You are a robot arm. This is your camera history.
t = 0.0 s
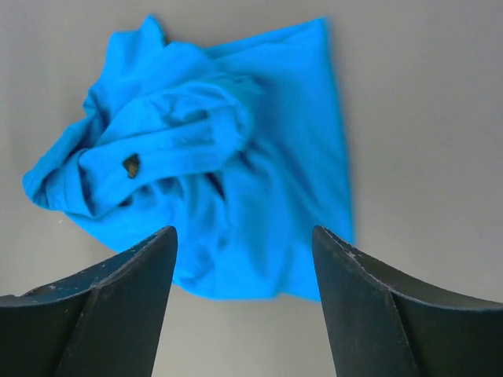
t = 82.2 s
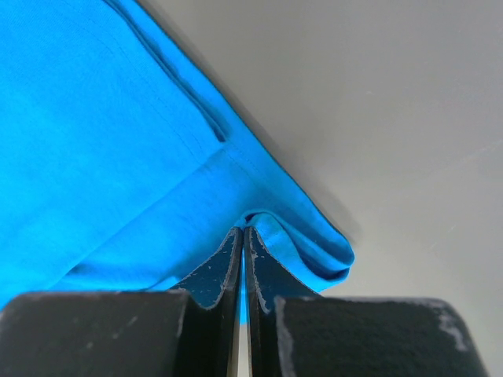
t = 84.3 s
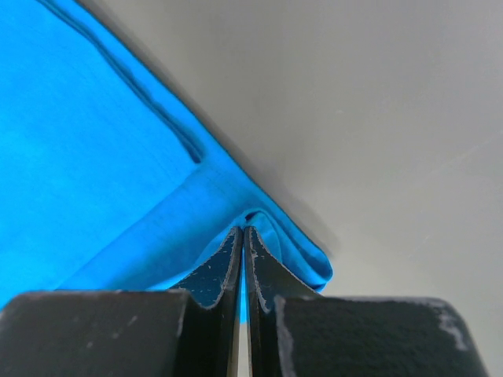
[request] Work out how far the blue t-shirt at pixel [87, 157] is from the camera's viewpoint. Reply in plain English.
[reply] Along the camera's viewing axis, the blue t-shirt at pixel [87, 157] is 168mm out.
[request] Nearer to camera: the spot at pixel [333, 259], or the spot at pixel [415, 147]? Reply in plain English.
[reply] When the spot at pixel [333, 259] and the spot at pixel [415, 147] are compared by distance to the camera, the closer is the spot at pixel [415, 147].
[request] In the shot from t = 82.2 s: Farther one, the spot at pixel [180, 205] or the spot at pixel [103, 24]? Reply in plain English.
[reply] Of the spot at pixel [180, 205] and the spot at pixel [103, 24], the more remote from the camera is the spot at pixel [180, 205].
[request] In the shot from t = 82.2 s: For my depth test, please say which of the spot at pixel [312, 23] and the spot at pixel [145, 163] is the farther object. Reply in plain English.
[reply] For the spot at pixel [312, 23] versus the spot at pixel [145, 163], the deeper object is the spot at pixel [145, 163].
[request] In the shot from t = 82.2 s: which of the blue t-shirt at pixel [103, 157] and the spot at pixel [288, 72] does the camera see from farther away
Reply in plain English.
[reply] Measured from the camera, the farther of the blue t-shirt at pixel [103, 157] and the spot at pixel [288, 72] is the blue t-shirt at pixel [103, 157].
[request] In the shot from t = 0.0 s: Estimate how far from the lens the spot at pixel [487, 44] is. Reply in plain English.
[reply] Measured from the camera, the spot at pixel [487, 44] is 188mm away.
